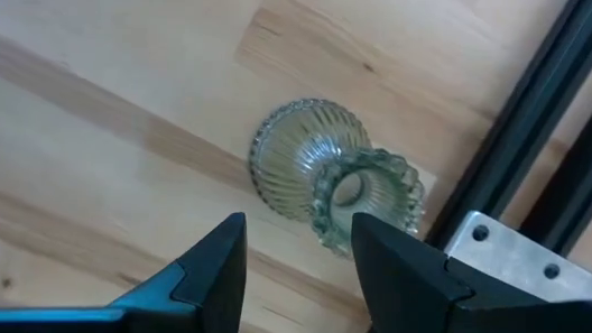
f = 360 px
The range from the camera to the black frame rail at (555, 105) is 211 millimetres.
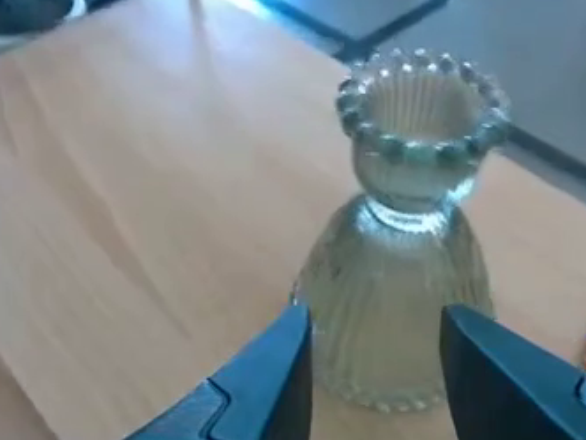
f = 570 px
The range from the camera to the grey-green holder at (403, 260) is 142 millimetres.
